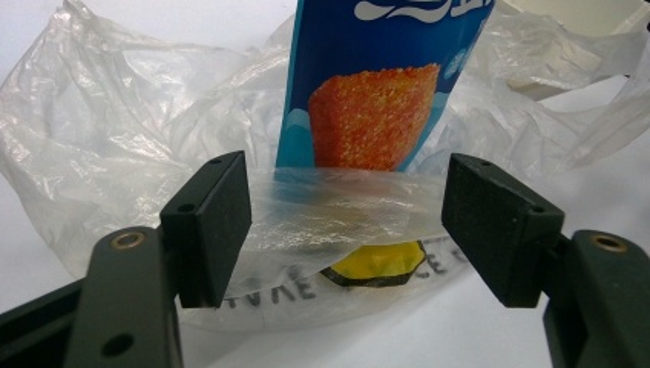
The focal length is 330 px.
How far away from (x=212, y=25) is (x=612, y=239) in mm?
374

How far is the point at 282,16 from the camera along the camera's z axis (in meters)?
0.389

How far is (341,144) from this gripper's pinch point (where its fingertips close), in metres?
0.058

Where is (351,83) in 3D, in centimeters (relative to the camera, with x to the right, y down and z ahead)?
(1.1, -4.3, 14.3)

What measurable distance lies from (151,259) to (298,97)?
9.4 cm

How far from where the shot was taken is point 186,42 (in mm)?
316

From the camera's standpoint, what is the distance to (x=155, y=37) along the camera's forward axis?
31.1cm

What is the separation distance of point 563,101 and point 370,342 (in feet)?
1.257

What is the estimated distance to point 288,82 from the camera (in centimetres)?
13.7

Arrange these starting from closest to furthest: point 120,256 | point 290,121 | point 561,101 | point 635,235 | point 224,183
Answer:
point 120,256 → point 224,183 → point 290,121 → point 635,235 → point 561,101

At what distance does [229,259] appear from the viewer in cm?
8.8

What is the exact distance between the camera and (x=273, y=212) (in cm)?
14.7

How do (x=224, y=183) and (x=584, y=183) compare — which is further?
(x=584, y=183)

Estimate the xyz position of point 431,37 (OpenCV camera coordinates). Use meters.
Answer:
(0.047, -0.065, 0.146)

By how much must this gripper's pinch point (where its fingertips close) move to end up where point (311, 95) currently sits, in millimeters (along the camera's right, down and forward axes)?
(-15, -40, 30)

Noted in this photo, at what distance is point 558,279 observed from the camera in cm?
7.0

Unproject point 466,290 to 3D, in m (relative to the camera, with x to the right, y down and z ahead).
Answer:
(0.088, 0.066, 0.205)

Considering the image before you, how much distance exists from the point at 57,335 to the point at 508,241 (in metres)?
0.097

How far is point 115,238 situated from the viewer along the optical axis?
2.86 inches

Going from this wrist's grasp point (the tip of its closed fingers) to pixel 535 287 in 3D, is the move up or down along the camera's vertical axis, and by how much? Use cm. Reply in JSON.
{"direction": "down", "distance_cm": 2.3}

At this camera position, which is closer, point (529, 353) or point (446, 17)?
point (446, 17)

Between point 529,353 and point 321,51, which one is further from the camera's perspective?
point 529,353

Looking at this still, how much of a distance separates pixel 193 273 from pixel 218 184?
0.072 feet

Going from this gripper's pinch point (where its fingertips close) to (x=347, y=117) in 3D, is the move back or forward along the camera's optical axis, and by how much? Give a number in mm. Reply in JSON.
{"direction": "forward", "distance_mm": 43}

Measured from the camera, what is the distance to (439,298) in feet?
0.650

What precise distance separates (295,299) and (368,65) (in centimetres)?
12.5

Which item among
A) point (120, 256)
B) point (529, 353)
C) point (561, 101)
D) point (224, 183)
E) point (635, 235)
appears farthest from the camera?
point (561, 101)
